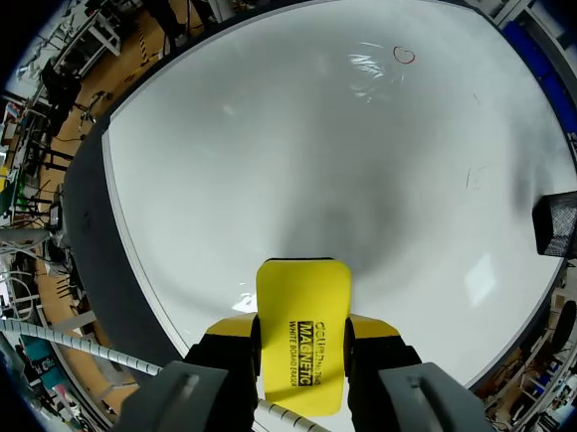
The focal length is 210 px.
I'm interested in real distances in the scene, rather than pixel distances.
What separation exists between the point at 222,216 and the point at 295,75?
151 millimetres

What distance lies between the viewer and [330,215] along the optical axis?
161 millimetres

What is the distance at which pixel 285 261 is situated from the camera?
9.7cm

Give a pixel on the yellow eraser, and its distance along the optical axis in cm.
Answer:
(303, 321), 9.1 cm

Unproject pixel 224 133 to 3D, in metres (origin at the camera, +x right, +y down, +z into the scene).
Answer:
(-0.059, -0.076, 0.175)

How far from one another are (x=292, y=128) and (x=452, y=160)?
0.509 feet

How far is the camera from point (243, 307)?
164 mm

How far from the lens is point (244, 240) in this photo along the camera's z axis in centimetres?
16.7

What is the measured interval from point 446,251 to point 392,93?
0.159 meters

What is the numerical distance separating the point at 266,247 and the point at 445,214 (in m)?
0.161

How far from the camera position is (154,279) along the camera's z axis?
0.175 metres

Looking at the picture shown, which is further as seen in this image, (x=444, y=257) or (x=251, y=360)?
(x=444, y=257)

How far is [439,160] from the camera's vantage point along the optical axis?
15.4cm

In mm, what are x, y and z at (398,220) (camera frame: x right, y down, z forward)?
(90, 3, 155)

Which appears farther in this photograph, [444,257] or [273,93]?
[273,93]

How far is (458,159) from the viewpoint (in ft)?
0.496

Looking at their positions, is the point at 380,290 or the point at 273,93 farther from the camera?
the point at 273,93

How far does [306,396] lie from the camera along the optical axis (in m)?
0.082
